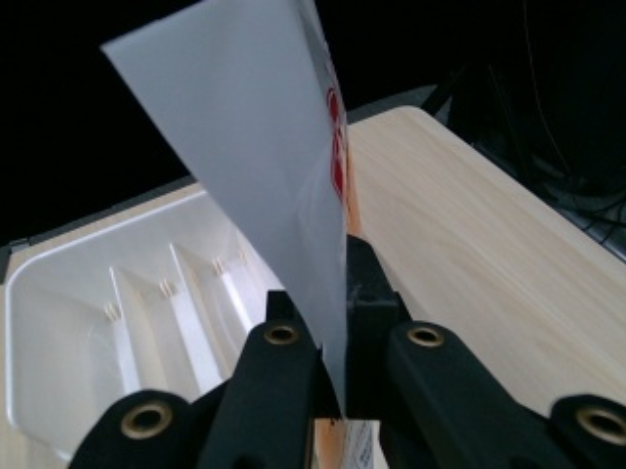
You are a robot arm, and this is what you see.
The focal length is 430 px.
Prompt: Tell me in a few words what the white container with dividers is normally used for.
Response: Sorting and holding small items

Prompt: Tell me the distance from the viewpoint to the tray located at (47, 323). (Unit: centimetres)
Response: 30.5 centimetres

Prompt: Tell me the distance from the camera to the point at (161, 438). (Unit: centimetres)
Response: 5.3 centimetres

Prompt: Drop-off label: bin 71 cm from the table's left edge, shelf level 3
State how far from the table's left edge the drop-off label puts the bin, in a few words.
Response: 71 cm

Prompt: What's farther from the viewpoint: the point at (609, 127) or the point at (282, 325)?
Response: The point at (609, 127)

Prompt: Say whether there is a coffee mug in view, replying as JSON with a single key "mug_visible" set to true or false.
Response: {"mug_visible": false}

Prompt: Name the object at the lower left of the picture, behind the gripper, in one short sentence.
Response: It is a white plastic tray with compartments.

